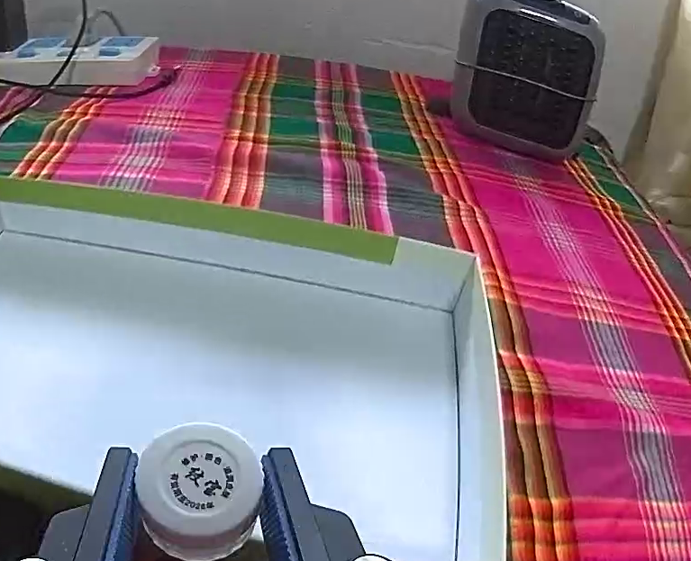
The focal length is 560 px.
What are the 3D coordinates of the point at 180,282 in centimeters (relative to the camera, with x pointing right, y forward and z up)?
(-7.5, 24.7, -0.1)

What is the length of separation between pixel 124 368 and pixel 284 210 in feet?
0.460

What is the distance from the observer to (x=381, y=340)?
0.795 ft

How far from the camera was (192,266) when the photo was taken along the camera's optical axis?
257 mm

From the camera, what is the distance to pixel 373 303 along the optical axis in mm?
260

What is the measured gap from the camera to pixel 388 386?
22.4 centimetres

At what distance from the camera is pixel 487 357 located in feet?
0.667

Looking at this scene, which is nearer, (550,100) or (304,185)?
(304,185)

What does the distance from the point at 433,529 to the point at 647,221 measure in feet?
1.149

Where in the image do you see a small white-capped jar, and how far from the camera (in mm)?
(197, 488), 102 mm

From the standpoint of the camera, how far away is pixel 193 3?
1.869 feet

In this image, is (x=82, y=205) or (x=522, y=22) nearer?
(x=82, y=205)

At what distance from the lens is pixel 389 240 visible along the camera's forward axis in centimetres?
24.5

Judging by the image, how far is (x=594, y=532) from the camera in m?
0.188

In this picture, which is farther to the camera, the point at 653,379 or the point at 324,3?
the point at 324,3

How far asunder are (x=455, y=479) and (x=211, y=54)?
1.555 ft

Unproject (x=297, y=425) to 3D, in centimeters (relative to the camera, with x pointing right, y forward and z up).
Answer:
(-1.7, 20.1, -5.4)

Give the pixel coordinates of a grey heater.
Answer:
(526, 69)

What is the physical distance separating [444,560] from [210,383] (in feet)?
0.363
